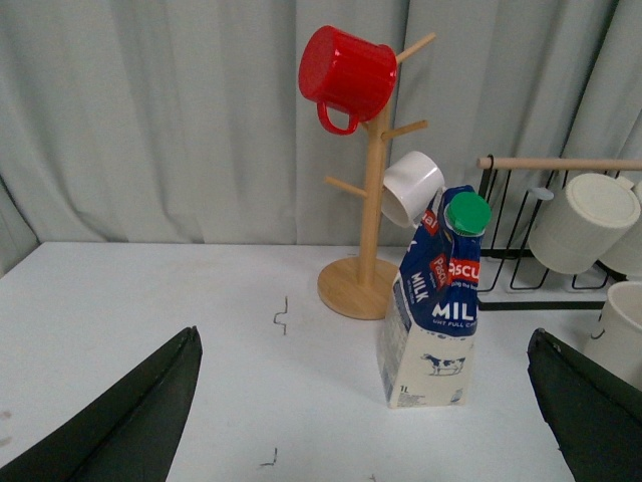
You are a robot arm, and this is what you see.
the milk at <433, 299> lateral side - Right.
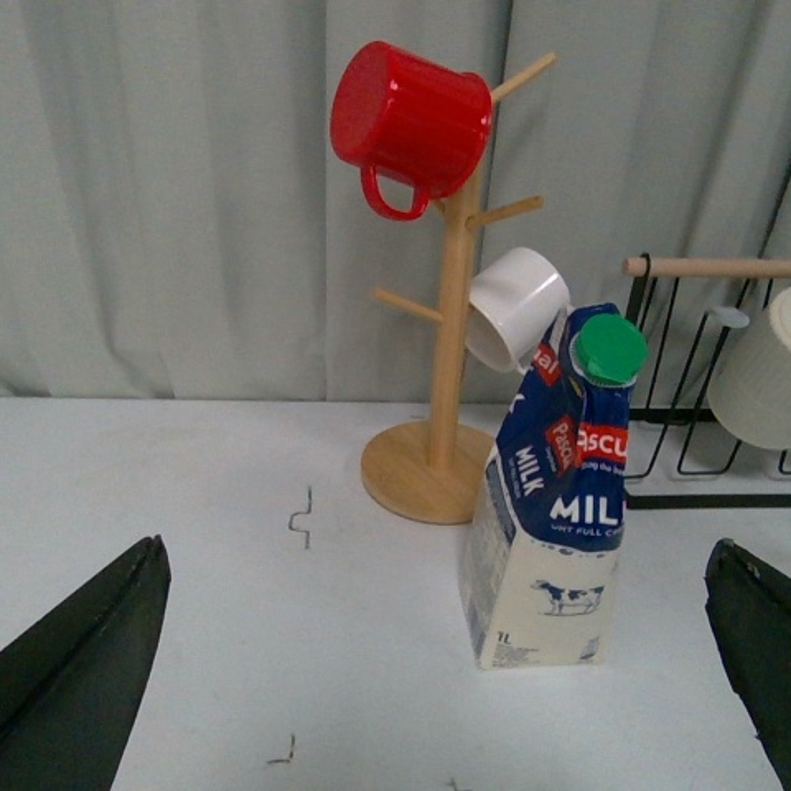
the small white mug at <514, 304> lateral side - Right.
